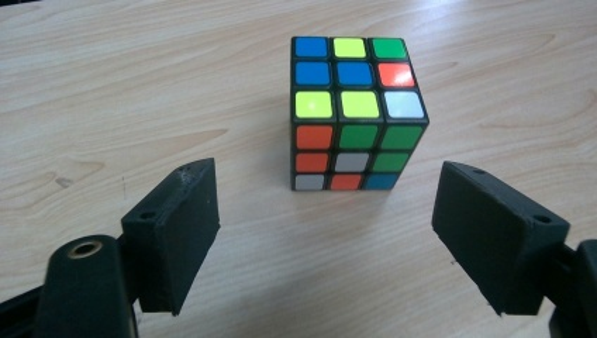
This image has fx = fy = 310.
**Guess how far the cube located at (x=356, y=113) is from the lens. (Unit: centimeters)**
12.3 centimeters

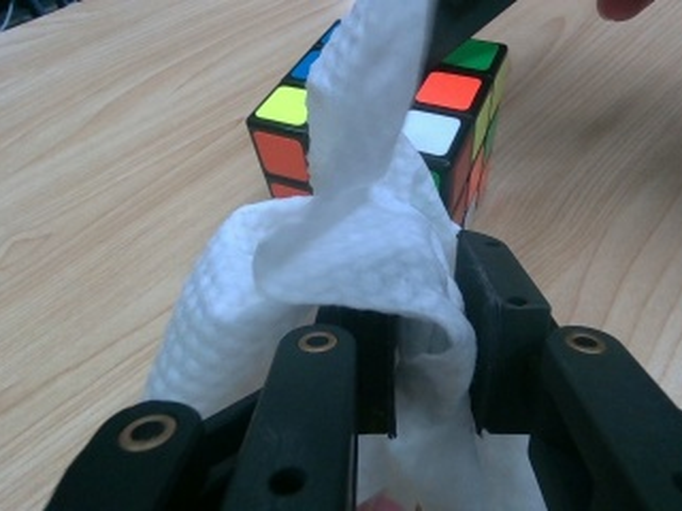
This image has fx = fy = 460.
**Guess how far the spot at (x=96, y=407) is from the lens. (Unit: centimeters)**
14.1 centimeters

